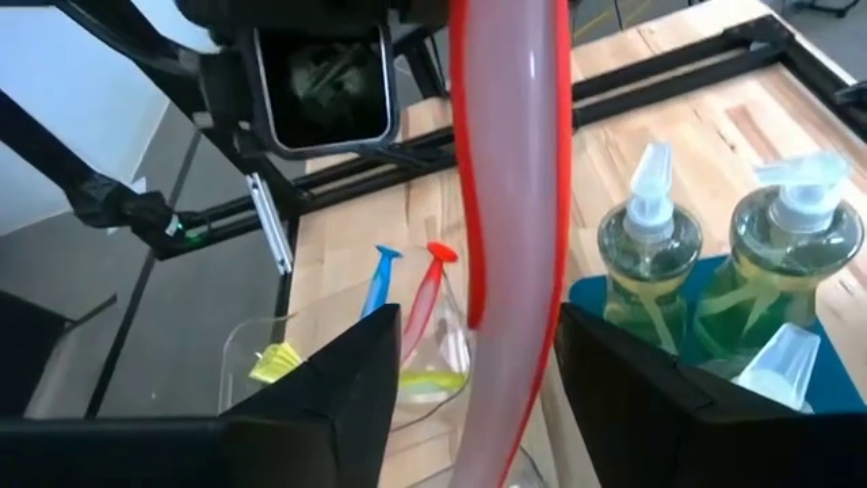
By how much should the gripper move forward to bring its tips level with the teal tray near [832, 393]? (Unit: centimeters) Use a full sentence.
The forward offset of the teal tray near [832, 393] from the gripper's fingertips along the approach axis is 17.2 centimeters.
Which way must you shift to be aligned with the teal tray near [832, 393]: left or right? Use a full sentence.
Compared with the jaws, the teal tray near [832, 393] is off to the right.
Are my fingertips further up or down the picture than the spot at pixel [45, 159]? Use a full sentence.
The fingertips are further down in the picture.
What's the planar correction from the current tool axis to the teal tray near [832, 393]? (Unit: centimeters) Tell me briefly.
You'd move 28.4 centimeters to the right and 16.6 centimeters down.
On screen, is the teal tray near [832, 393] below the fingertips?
Yes.
